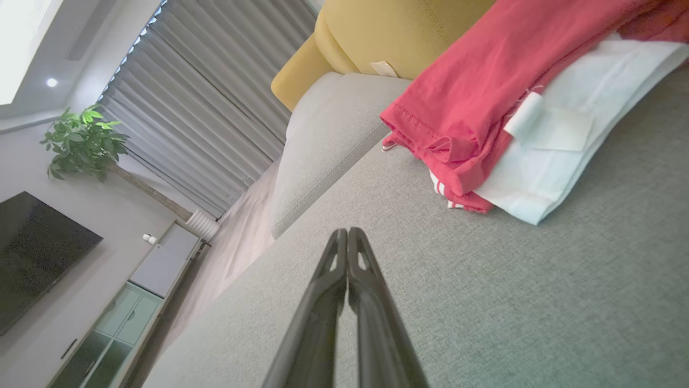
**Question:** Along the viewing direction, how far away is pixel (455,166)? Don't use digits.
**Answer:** twenty centimetres

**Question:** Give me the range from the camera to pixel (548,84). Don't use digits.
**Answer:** sixteen centimetres

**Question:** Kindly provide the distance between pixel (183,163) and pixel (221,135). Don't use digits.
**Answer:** sixty-nine centimetres

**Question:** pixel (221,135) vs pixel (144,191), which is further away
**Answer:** pixel (221,135)

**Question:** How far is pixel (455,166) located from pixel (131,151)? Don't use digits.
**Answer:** four hundred fifty-six centimetres

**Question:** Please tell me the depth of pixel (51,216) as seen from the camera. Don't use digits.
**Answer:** two hundred seventeen centimetres

